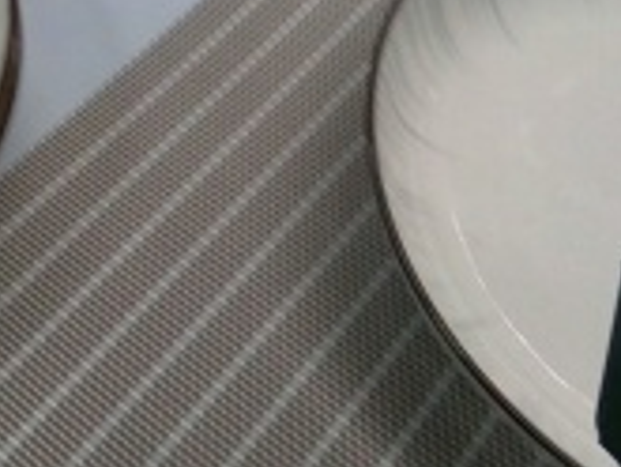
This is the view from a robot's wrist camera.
Q1. For the surface at (498, 299) and the surface at (551, 111), whose distance to the camera is larger? Return JSON.
A1. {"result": "surface at (551, 111)"}

Q2. Tell me the distance from the camera to the surface at (77, 96). Measure in mm. Return JSON.
A2. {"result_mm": 213}

Q3. how about the surface at (476, 35), is it farther than 500 mm from the camera
Return JSON.
A3. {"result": false}

Q4. Say how far the surface at (558, 47) is from the surface at (476, 35). Measure in mm. Return JSON.
A4. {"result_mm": 25}

Q5. how far the surface at (77, 96) from the surface at (54, 47)
Measure in mm. Return JSON.
A5. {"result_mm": 19}

Q6. Quick one: depth of the surface at (543, 35)? Measure in mm. Return JSON.
A6. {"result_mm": 235}

